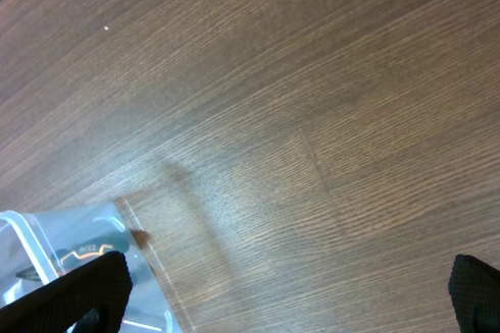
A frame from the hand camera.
Prompt: The container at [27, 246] — how far ahead of the fingertips along the approach axis? Roughly is fine. Tell me briefly.
Response: Approximately 4 in.

Prompt: To get my fingers lined up with the container, which way and how far do I move sideways? Roughly is fine. Tell me briefly.
Response: 7 in to the left, roughly.

